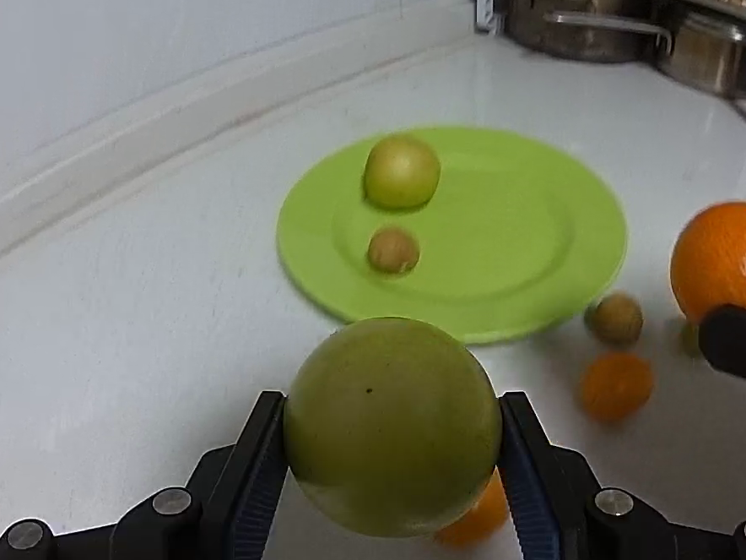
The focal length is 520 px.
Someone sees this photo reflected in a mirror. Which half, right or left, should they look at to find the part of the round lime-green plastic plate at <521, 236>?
left
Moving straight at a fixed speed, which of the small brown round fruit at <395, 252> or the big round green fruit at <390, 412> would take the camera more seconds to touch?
the small brown round fruit
